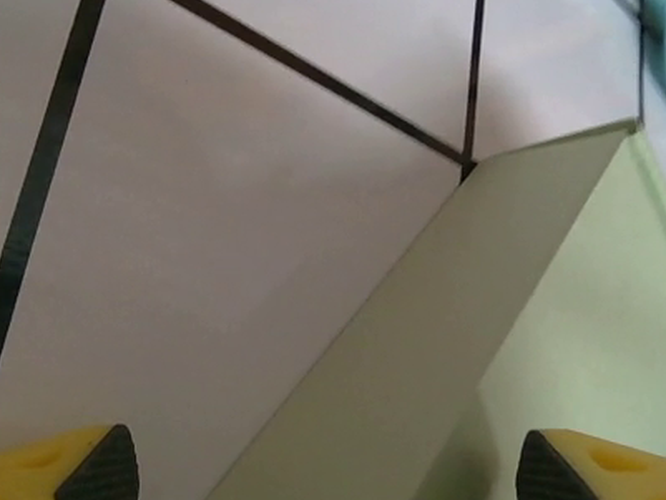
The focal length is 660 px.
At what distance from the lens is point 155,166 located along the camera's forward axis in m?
0.111

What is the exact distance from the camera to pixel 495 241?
136 mm

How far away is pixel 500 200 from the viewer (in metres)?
0.150

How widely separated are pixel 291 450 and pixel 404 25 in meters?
0.104

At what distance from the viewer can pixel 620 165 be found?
5.56 inches

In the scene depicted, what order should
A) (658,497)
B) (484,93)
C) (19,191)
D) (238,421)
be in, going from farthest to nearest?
(484,93)
(238,421)
(19,191)
(658,497)

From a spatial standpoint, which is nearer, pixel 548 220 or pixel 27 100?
pixel 27 100

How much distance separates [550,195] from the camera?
140mm

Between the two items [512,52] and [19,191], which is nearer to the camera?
[19,191]

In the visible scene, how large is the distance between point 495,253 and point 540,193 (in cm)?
2.1

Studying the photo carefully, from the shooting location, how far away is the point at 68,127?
0.334 ft

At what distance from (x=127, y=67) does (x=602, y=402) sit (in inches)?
4.19

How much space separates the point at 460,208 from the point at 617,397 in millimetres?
53

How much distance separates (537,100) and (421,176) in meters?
0.063

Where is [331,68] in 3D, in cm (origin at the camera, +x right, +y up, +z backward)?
(0.0, 4.0, -14.2)

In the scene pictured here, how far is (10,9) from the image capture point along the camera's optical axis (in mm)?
97

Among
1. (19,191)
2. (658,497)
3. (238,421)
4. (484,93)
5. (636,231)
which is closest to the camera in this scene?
(658,497)

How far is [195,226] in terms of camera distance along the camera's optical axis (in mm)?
115

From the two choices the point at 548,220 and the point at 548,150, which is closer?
the point at 548,220

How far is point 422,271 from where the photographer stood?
141 millimetres

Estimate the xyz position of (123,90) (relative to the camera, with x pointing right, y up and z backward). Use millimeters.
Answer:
(-35, 27, -109)

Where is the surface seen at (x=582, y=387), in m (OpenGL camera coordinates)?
(0.046, -0.025, -0.123)

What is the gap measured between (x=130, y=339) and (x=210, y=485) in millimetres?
29
